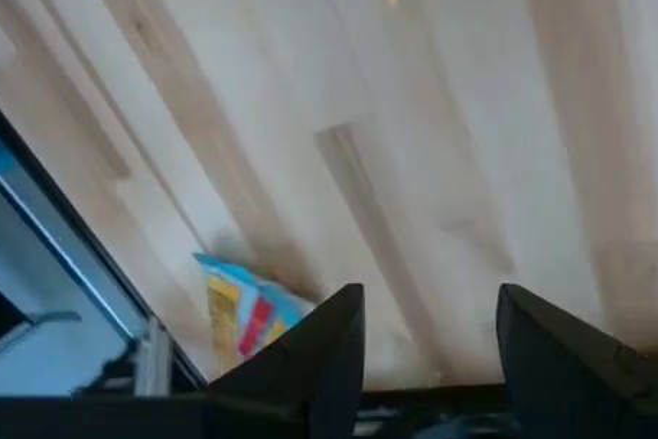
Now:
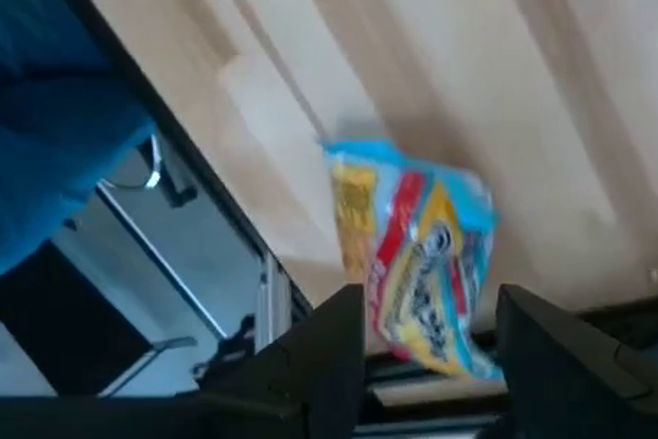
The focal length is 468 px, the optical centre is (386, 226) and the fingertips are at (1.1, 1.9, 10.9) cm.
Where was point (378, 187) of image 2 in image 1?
[241, 300]
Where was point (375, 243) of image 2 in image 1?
[238, 339]
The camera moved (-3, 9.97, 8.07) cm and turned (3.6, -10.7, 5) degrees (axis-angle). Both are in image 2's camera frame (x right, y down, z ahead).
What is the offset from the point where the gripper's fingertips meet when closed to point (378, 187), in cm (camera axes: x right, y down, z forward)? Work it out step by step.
In image 1: (241, 300)
Lens distortion: small
Corrected for the turn = (241, 300) rotated by (-3.6, 10.7, -5) degrees = (339, 335)
Shift in y = 335 − 187 = 148 px
Pixels from centre = 335 − 226 = 109 px
Depth = (focal length × move down − pixels from centre × move ahead) / shift = (468 × 9.97 − 109 × 8.07) / 148 = (4665.96 − 879.63) / 148 = 3786.33 / 148 = 25.6 cm
Right of the camera = (x − centre x) × depth / focal length = (378 − 386) × 25.6 / 468 = -0.4 cm
Down from the camera = (y − centre y) × depth / focal length = (187 − 226) × 25.6 / 468 = -2.1 cm
From the fingertips = (right, down, depth) − fingertips = (-0.4, -2.1, 25.6) − (1.1, 1.9, 10.9) = (-1.5, -4.0, 14.7) cm
Is that point where the fingertips would close? no
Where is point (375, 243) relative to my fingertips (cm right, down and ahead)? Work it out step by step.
In image 1: (238, 339)
Lens distortion: small
Corrected for the turn = (238, 339) rotated by (-3.6, 10.7, -5) degrees = (339, 374)
Shift in y = 374 − 243 = 131 px
Pixels from centre = 374 − 226 = 148 px
Depth = (focal length × move down − pixels from centre × move ahead) / shift = (468 × 9.97 − 148 × 8.07) / 131 = (4665.96 − 1194.36) / 131 = 3471.6 / 131 = 26.5 cm
Right of the camera = (x − centre x) × depth / focal length = (375 − 386) × 26.5 / 468 = -0.6 cm
Down from the camera = (y − centre y) × depth / focal length = (243 − 226) × 26.5 / 468 = 1.0 cm
From the fingertips = (right, down, depth) − fingertips = (-0.6, 1.0, 26.5) − (1.1, 1.9, 10.9) = (-1.7, -0.9, 15.6) cm
Is that point where the fingertips would close? no
